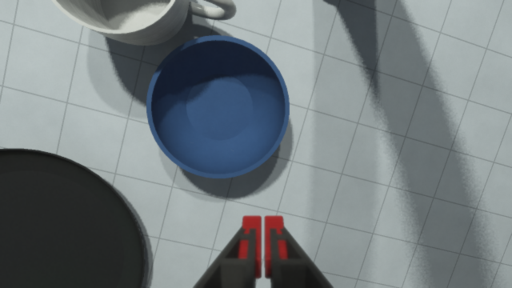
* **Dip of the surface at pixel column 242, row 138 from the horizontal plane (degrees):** 40°
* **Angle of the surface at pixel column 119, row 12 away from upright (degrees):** 90°
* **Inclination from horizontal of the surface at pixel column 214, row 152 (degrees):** 48°
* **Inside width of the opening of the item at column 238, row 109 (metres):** 0.111m
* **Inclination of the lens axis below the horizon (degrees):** 79°
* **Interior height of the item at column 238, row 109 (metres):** 0.044m
